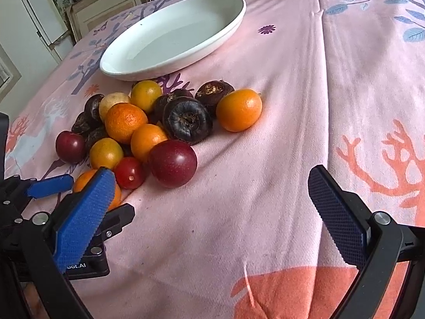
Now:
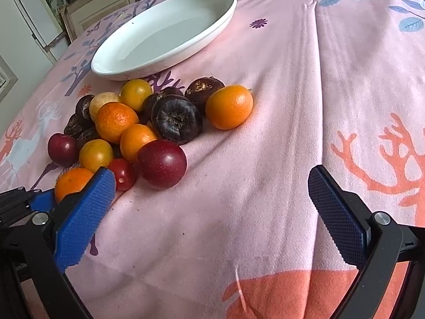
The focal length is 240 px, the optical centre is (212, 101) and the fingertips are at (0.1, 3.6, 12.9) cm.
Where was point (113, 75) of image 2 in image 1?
[122, 75]
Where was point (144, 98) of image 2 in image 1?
[154, 99]
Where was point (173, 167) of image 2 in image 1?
[184, 166]
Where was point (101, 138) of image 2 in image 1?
[110, 137]
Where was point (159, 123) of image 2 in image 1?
[171, 123]
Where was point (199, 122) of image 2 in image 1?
[209, 124]
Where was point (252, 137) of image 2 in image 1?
[260, 140]
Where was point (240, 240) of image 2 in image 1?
[249, 238]
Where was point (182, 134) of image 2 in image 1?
[193, 135]
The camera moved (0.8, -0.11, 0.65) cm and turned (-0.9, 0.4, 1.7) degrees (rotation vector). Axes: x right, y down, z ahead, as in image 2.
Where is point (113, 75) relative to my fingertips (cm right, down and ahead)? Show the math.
Match in image 1: (122, 75)
Lens distortion: small
With the camera's turn undone = (122, 75) rotated by (0.9, -0.4, -1.7) degrees = (119, 74)
Parallax in x = 119 - 113 = 6 px, too small to triangulate
Estimated depth: about 29.0 cm
Right of the camera: about -12.9 cm
Down from the camera: about -3.3 cm
Offset = (right, down, depth) - fingertips = (-12.9, -3.3, 29.0) - (0.1, 3.6, 12.9) = (-13.0, -6.9, 16.1) cm
If I closed now, would that point be between the fingertips? no
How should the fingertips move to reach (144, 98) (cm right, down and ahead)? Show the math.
Match in image 1: (154, 99)
Lens distortion: small
With the camera's turn undone = (154, 99) rotated by (0.9, -0.4, -1.7) degrees = (152, 97)
Parallax in x = 152 - 144 = 8 px, too small to triangulate
Estimated depth: about 25.3 cm
Right of the camera: about -7.4 cm
Down from the camera: about -0.3 cm
Offset = (right, down, depth) - fingertips = (-7.4, -0.3, 25.3) - (0.1, 3.6, 12.9) = (-7.5, -3.9, 12.4) cm
If I closed now, would that point be between the fingertips? no
